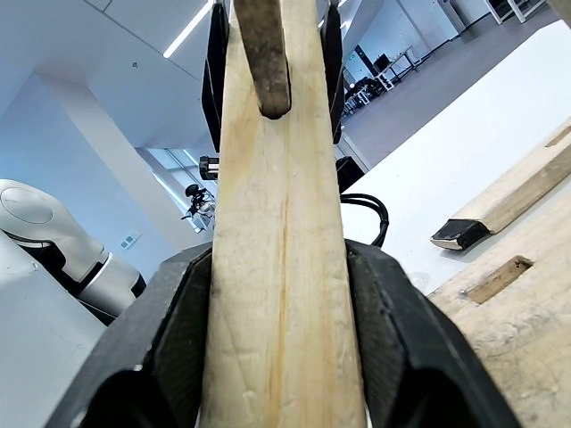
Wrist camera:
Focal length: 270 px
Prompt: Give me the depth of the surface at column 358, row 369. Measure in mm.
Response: ~67 millimetres

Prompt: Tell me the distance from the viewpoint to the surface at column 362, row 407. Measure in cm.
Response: ~6.4 centimetres

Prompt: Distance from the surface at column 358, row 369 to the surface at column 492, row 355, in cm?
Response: ~10.3 centimetres

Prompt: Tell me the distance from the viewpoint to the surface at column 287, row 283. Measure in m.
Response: ~0.077 metres

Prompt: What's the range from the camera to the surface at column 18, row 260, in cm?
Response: ~22.1 centimetres

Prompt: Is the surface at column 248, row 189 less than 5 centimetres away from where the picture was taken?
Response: no

